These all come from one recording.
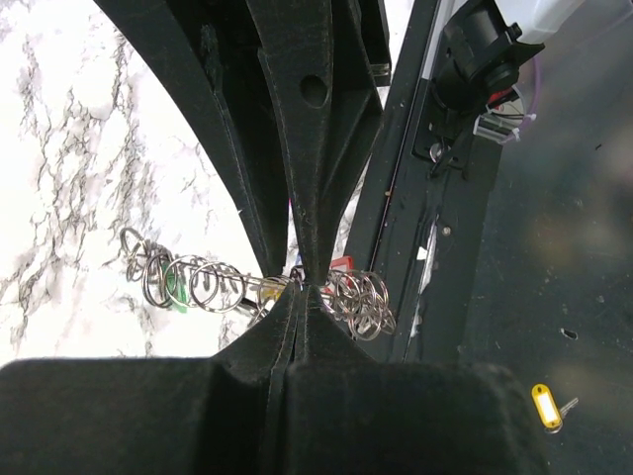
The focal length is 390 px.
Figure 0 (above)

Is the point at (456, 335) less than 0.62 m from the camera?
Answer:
yep
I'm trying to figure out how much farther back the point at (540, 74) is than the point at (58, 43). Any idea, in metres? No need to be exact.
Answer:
0.09
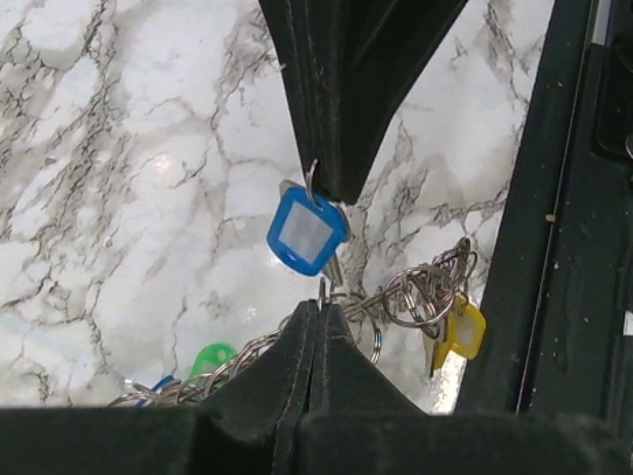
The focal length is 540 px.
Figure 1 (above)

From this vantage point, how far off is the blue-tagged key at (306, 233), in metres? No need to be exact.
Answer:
0.16
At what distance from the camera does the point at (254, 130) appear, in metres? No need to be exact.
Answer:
0.36
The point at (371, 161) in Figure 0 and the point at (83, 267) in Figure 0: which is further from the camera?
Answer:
point at (371, 161) in Figure 0
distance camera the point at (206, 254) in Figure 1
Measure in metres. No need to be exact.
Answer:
0.31
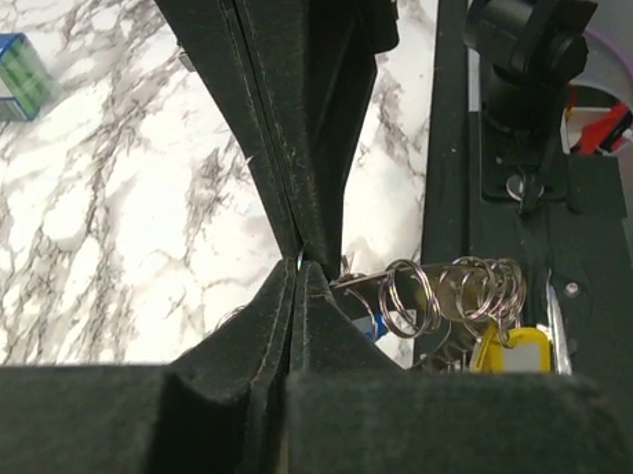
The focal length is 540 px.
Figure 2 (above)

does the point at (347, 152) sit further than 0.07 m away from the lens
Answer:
yep
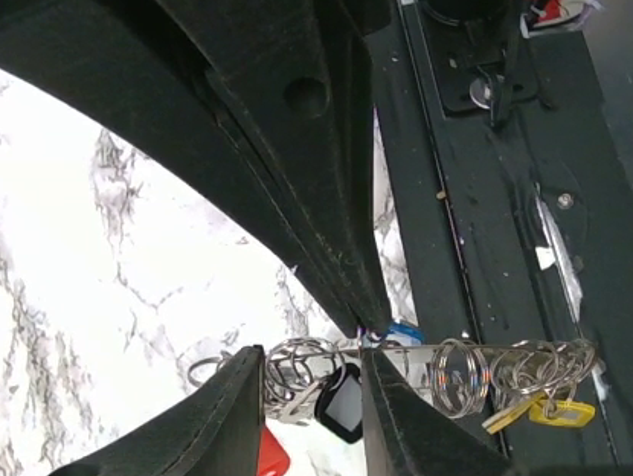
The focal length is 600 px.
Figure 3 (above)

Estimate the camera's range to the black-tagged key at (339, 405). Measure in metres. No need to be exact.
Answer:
0.19
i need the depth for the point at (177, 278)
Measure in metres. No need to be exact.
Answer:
0.42
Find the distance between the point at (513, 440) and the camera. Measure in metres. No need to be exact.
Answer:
0.35
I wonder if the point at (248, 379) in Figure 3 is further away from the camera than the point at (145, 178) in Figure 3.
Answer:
nope
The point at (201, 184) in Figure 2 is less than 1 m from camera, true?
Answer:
yep
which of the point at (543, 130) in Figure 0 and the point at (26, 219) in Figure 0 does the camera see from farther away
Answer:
point at (543, 130) in Figure 0
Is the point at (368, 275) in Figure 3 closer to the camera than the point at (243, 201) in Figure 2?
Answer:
yep
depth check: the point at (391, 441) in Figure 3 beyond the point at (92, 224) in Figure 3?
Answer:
nope
